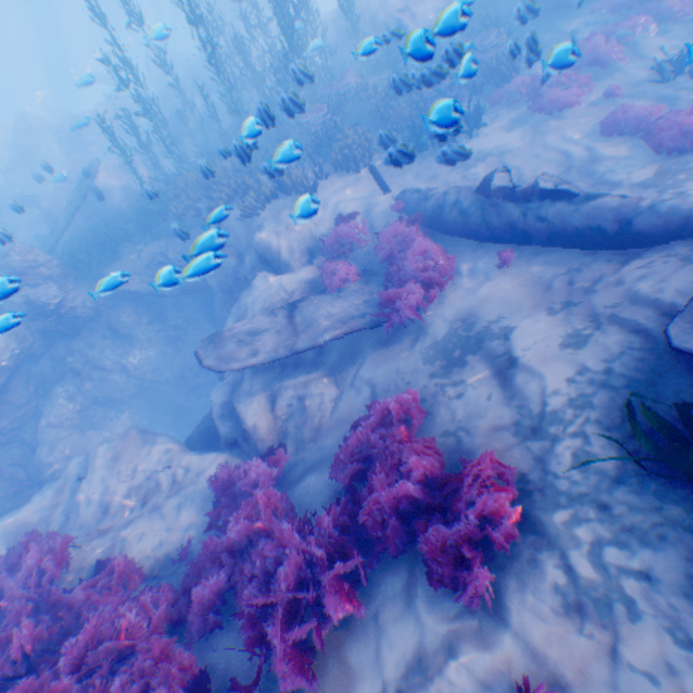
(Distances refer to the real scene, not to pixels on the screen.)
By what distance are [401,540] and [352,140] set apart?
41.8 feet

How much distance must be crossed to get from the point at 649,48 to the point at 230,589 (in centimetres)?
1646

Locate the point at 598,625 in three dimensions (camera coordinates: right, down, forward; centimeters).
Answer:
(186, 204, 386)

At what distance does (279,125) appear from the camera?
17.7 metres

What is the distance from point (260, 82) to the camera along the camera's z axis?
16.7 m

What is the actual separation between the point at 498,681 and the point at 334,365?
245 inches

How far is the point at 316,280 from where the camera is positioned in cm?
1114

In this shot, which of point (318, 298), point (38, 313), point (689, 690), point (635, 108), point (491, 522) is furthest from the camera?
point (38, 313)

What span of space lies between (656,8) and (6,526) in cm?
2135

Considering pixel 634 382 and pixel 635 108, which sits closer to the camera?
pixel 634 382

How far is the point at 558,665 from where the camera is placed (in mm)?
3837

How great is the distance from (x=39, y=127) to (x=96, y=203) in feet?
40.6

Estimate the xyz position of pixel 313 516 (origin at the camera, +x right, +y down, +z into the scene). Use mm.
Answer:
(-423, 2073, 6129)

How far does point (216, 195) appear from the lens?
48.6 ft

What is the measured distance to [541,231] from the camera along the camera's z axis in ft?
27.7

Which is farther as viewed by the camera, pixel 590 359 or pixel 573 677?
pixel 590 359

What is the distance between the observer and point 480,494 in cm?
473

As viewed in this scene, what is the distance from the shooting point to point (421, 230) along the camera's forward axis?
1122 cm

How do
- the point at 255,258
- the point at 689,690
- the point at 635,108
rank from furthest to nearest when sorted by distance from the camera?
the point at 255,258 → the point at 635,108 → the point at 689,690

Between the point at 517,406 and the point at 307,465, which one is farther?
the point at 307,465

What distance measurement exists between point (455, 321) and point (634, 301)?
2.64 meters

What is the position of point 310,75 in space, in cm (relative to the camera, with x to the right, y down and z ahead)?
(-86, -648, 1076)

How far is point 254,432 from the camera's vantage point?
9.03m
